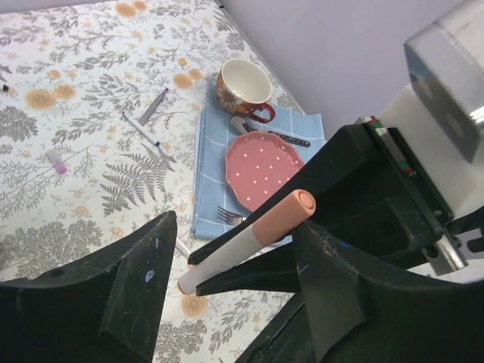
Query: Taking x as the pixel column, increasing rightward, which object would argmax over x return: the pen at (150, 138) or the fork at (231, 218)?
Result: the fork
Query: If this shot were printed on clear film and looked at from the back, would the pen at (150, 138) appear on the right or left of the fork at (231, 218)?
Result: right
Query: If this picture were rotated 90 degrees clockwise, which of the fork at (231, 218) or the pen at (150, 138) would be further left?
Result: the fork
Query: If you rotated this photo by 180 degrees, would the pen at (150, 138) be the higher of the two, compared with the fork at (231, 218)?
Result: no
